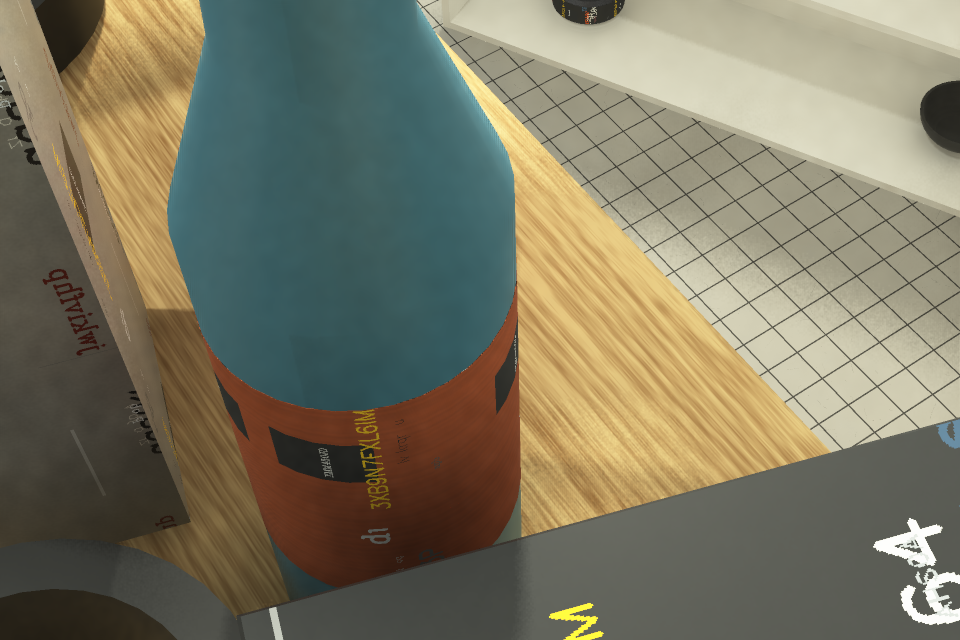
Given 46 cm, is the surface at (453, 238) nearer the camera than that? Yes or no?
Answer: yes
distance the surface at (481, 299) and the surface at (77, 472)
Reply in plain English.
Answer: The surface at (481, 299) and the surface at (77, 472) are 13.6 cm apart.
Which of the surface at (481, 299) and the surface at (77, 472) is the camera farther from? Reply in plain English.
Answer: When the surface at (481, 299) and the surface at (77, 472) are compared by camera distance, the farther is the surface at (77, 472).
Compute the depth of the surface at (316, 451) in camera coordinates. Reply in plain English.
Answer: The camera sees the surface at (316, 451) at a depth of 26.7 cm.
